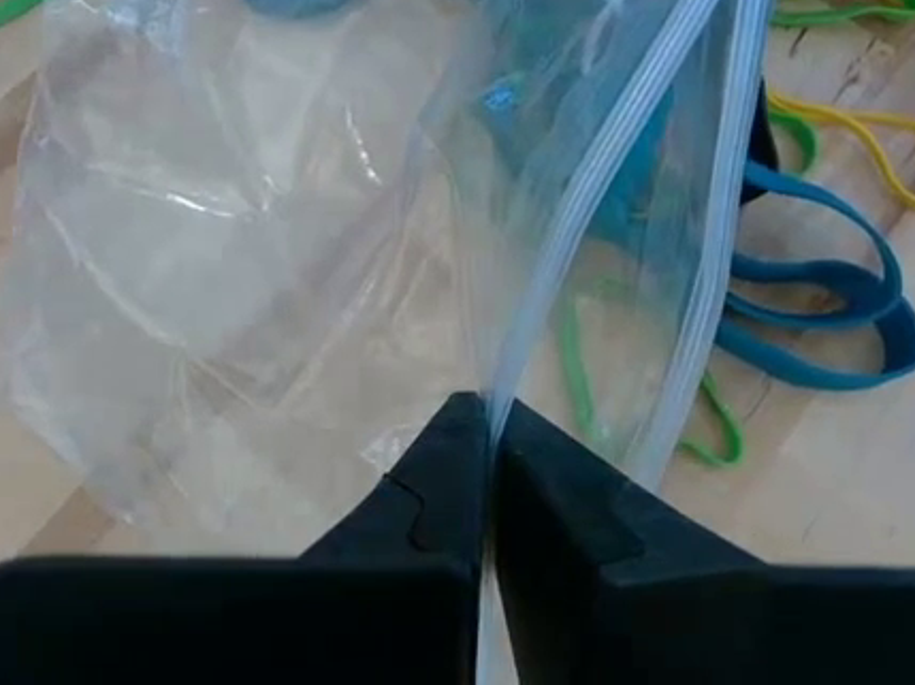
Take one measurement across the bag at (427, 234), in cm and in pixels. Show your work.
Real span ≈ 22.4 cm
Edge pixels: (14, 244), (732, 227)
Span in pixels = √((732 − 14)² + (244 − 227)²) = 718 px
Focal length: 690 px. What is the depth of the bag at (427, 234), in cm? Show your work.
Depth = focal length × real span ÷ span in pixels = 690 × 22.4 ÷ 718 = 21.5 cm
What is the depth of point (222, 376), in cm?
20.8
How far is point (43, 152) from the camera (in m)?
0.226
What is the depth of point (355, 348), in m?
0.210
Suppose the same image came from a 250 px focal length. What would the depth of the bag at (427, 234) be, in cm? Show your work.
Depth = focal length × real span ÷ span in pixels = 250 × 22.4 ÷ 718 = 7.8 cm
